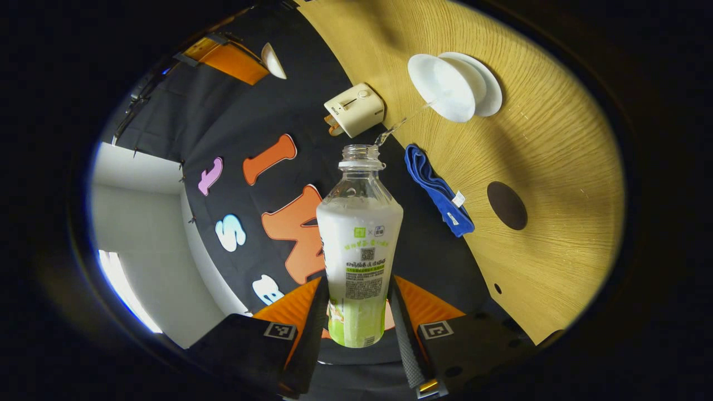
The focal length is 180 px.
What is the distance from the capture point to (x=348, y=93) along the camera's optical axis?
432 millimetres

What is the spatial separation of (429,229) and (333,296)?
549mm

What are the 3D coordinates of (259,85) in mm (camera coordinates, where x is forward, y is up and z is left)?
(562, 634, 457)

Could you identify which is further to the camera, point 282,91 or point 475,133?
point 282,91

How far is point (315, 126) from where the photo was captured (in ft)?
2.20

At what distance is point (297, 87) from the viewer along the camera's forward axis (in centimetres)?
60.4

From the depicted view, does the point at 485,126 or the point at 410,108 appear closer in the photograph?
the point at 485,126

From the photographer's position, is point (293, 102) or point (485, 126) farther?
point (293, 102)

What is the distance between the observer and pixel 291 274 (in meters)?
0.69

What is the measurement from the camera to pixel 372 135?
0.65m

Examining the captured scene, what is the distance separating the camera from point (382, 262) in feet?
0.34

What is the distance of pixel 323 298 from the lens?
0.11 metres

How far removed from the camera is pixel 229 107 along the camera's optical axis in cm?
59.3

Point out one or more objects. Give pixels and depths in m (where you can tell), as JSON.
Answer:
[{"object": "cream toaster", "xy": [356, 108], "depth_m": 0.446}, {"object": "white teacup", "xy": [445, 89], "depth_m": 0.114}, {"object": "tilted clear water bottle", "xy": [359, 245]}]

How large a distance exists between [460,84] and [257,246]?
92.6 cm

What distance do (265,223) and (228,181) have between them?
0.36 m

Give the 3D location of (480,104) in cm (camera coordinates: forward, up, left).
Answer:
(11.0, 10.4, -11.5)

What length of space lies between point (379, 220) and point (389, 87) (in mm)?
406
